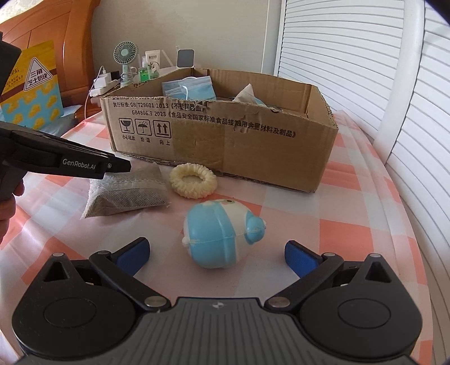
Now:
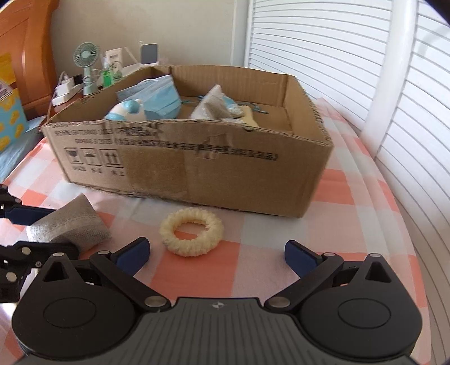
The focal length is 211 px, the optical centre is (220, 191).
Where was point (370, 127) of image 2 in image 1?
[382, 135]
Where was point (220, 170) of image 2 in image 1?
[251, 143]
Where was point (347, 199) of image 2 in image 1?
[354, 186]
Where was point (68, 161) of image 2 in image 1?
[120, 130]
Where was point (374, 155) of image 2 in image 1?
[385, 161]
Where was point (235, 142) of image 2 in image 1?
[264, 120]
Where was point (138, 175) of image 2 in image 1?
[182, 145]
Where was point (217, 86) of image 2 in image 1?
[249, 85]
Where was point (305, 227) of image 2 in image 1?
[317, 200]
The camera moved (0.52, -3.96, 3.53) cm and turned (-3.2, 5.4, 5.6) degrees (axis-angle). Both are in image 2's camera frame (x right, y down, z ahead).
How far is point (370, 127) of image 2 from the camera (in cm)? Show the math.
Match in image 1: (382, 135)
Lens distortion: too large to triangulate
Depth ~ 27.6 cm
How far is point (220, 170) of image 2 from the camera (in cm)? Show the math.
Match in image 1: (251, 143)
Lens distortion: small
Without the rotation = (251, 143) rotated by (3.2, -5.4, -5.6) degrees = (226, 129)
Shift in y = 129 - 170 = -41 px
Pixels from centre = 129 - 191 = -62 px
Depth = (focal length * move down - pixels from centre * move ahead) / shift = (211 * (-3.96) - (-62) * 3.53) / (-41) = (-835.56 - (-218.86)) / (-41) = -616.7 / (-41) = 15.0 cm
